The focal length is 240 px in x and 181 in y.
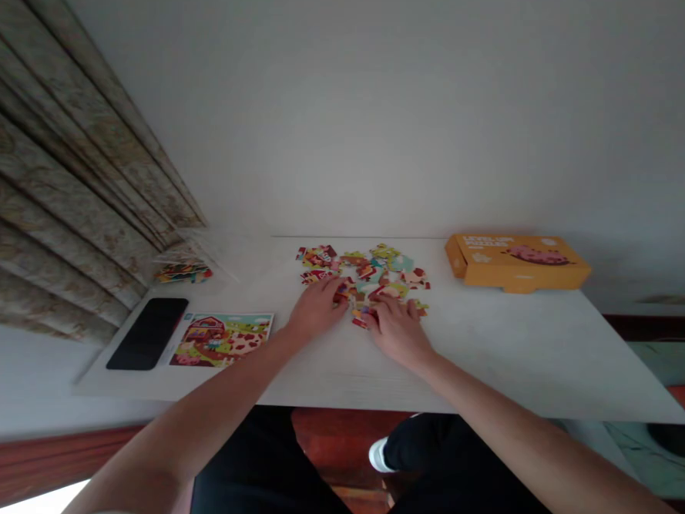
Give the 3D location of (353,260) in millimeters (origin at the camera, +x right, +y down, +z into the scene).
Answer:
(23, 10, 566)

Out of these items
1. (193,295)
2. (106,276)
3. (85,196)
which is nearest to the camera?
(85,196)

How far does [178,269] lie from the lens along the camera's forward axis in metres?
0.512

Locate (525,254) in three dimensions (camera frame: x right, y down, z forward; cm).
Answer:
(37.2, -0.8, 51.3)

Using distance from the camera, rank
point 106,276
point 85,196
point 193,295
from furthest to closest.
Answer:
point 193,295
point 106,276
point 85,196

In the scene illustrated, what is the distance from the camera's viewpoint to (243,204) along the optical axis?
0.599 m

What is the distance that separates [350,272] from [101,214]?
45.8 centimetres

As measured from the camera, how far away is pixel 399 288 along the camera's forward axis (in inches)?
20.00

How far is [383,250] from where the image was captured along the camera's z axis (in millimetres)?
591

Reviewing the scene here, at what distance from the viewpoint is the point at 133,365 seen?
0.385m

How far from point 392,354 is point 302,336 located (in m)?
0.144

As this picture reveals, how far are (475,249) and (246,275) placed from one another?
19.27 inches

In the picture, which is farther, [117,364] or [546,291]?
[546,291]

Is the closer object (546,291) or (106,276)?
(106,276)

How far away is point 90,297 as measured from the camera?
13.78 inches

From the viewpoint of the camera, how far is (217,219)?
57.9 cm

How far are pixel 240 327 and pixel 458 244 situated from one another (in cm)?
49.8

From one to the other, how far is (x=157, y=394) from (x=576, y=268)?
78.8 cm

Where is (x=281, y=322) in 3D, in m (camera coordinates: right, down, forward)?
(-0.117, 0.167, 0.455)

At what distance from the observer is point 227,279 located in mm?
479

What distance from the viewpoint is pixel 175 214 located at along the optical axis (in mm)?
538

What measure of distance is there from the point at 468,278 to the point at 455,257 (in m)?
0.069
